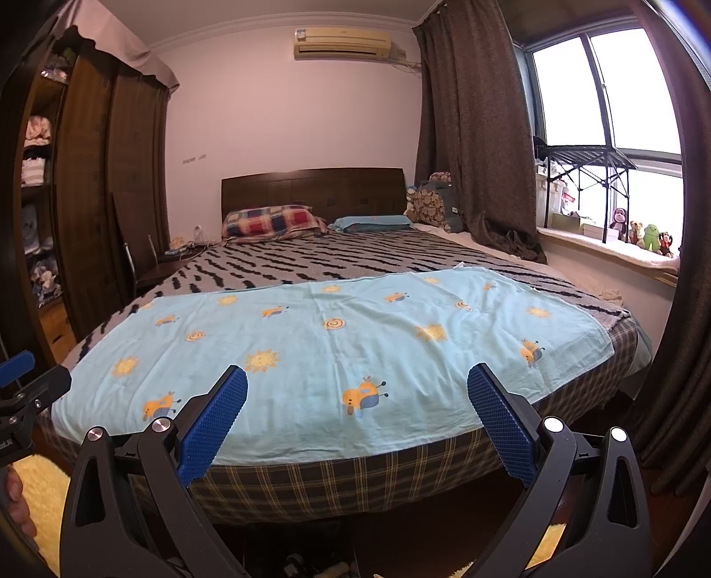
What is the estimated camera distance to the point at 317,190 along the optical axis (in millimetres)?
2011

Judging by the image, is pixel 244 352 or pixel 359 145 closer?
pixel 244 352

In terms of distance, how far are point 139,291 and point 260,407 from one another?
5.246 feet

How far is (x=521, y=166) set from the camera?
1.06 meters

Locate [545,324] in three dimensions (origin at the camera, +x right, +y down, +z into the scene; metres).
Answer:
(0.375, 0.062, 0.443)

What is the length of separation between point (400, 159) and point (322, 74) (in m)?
1.02

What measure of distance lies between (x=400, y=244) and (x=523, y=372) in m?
1.12

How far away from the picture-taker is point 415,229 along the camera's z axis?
193.7 centimetres

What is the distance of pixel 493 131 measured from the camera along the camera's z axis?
3.789 feet

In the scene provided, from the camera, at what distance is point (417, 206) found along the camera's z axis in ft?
6.63

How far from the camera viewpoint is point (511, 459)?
68mm

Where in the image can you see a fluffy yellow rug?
[36,503]

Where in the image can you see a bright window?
(622,98)

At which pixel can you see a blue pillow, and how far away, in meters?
(373,222), 1.821 meters

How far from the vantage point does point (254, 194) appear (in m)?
1.92

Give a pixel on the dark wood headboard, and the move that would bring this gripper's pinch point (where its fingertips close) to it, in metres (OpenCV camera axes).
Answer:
(311,187), offset (-0.330, -0.854, 1.868)

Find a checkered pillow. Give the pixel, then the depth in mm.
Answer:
(271, 222), 1652 mm

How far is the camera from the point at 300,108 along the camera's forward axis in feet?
5.97

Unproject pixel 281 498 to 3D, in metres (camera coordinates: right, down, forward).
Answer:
(-0.095, 0.268, 0.274)

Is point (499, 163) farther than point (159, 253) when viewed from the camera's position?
No

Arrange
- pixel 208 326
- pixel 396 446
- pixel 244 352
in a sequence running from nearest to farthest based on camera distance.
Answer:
pixel 396 446 → pixel 244 352 → pixel 208 326

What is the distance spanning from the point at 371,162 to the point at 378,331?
196.3cm
